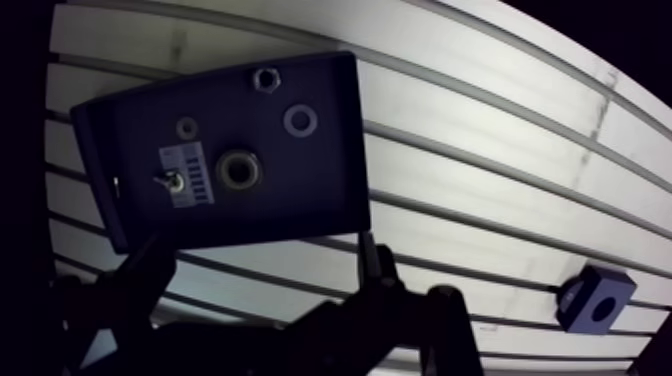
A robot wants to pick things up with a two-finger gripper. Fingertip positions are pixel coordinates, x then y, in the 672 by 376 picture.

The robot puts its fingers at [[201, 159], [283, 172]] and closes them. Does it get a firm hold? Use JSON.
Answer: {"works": true}

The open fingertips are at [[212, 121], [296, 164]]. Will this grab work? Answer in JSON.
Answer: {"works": false, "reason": "slips"}

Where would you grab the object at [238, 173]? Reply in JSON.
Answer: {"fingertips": [[209, 149], [274, 187]]}

